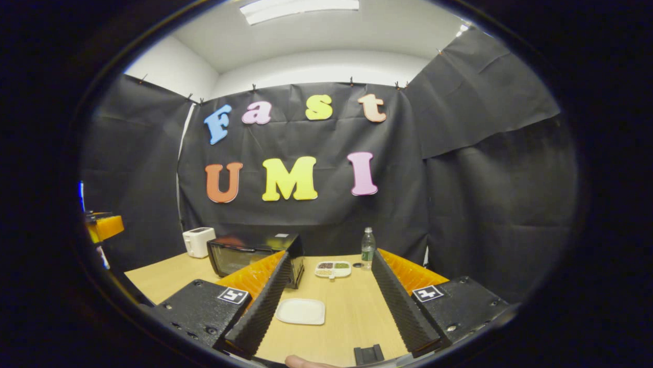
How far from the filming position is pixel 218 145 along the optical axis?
3.449 feet

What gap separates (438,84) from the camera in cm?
72.1

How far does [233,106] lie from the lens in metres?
1.091

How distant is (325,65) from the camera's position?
128.1cm

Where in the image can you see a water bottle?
(367, 248)

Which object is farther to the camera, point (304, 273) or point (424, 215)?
point (424, 215)

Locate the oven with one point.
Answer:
(251, 259)

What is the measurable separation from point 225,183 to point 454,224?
1467 millimetres

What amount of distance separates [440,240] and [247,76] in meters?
2.323

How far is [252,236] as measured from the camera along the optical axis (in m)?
0.631

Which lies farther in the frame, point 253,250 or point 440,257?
point 440,257

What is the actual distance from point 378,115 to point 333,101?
0.365 m

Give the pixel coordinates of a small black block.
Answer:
[368,355]

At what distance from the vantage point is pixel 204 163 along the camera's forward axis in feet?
3.362

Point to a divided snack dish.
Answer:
[333, 269]

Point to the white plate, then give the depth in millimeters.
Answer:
[301, 311], 350 millimeters

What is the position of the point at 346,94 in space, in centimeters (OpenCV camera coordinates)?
(15.5, -81.1, 115.5)

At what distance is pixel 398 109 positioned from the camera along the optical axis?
3.569 feet

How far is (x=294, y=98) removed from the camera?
3.717ft

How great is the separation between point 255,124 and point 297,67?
88.7cm

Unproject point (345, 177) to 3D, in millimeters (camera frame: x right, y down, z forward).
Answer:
(116, -45, 1023)

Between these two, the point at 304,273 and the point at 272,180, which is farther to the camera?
the point at 272,180
